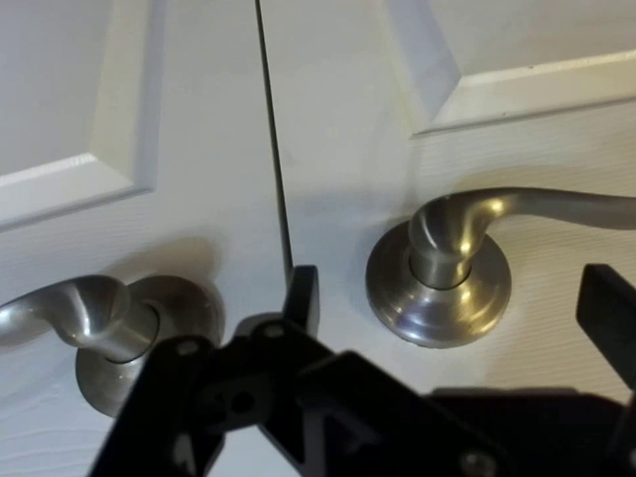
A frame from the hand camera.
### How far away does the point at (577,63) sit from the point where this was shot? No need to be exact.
~28cm

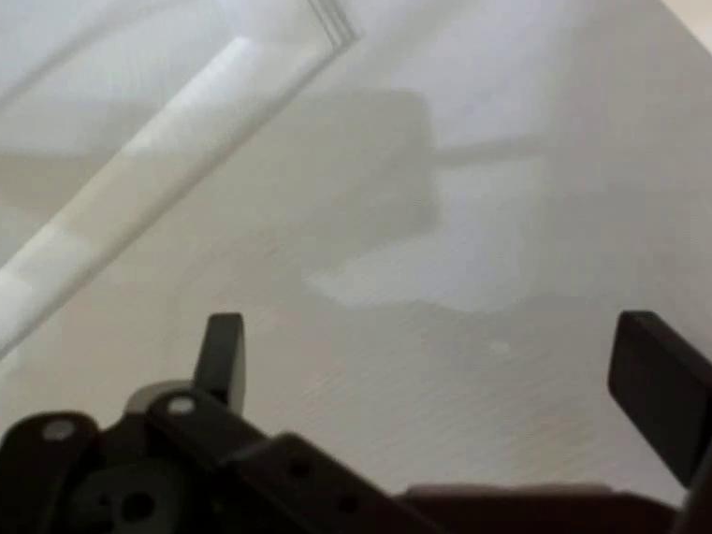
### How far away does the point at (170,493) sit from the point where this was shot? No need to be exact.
~11cm

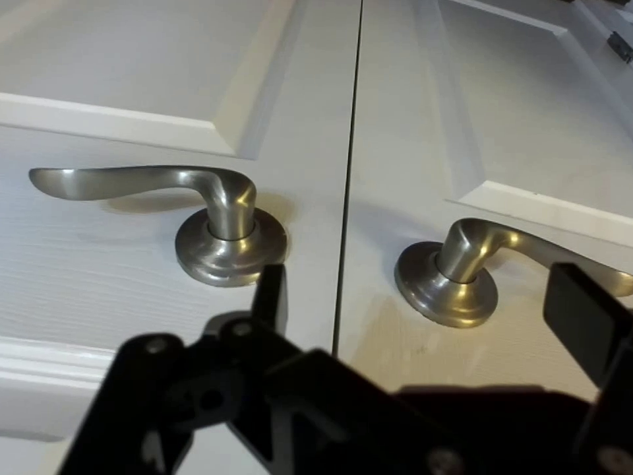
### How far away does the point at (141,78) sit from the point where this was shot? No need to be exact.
~43cm

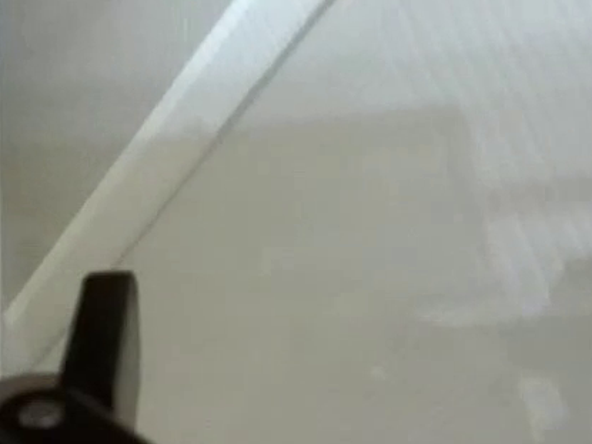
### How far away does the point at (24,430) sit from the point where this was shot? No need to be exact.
~11cm

